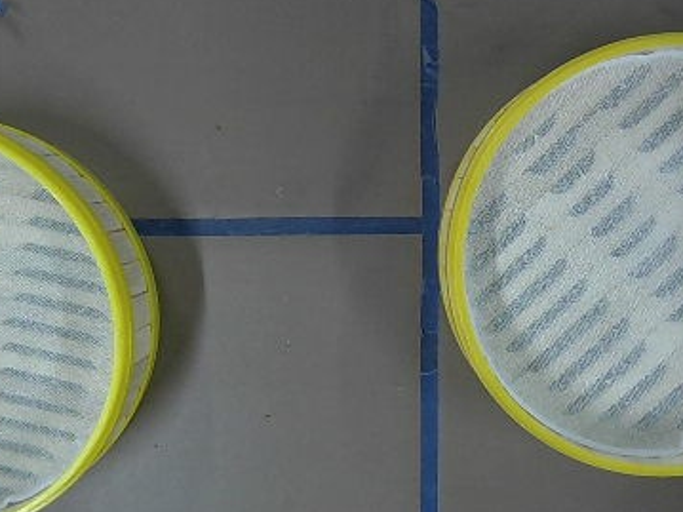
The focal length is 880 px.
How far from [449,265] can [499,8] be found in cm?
14.6

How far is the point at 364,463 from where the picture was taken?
19.93 inches

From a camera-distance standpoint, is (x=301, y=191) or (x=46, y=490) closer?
(x=46, y=490)

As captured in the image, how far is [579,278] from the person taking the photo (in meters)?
0.473

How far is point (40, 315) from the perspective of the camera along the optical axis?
48.4cm

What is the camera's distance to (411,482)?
0.506 m

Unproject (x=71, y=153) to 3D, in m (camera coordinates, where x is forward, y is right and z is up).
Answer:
(0.500, -0.152, 0.058)

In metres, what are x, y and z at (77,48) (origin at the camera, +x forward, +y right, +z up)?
(0.497, -0.147, 0.115)

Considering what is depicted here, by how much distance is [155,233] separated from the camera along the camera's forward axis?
0.501 metres

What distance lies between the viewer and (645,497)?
1.652 ft

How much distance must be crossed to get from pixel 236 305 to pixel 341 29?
0.538ft

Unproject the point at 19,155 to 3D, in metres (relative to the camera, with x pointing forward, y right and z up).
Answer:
(0.440, -0.159, 0.050)

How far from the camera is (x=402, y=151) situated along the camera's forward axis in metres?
0.496

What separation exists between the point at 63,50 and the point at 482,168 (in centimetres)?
24.3

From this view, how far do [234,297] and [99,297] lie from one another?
0.074m

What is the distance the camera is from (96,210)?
0.460 metres

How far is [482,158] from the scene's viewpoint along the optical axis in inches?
17.01

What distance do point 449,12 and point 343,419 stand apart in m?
0.235

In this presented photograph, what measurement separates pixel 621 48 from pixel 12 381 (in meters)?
0.367

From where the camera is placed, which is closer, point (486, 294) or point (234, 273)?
point (486, 294)

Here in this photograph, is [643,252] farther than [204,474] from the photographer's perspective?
No
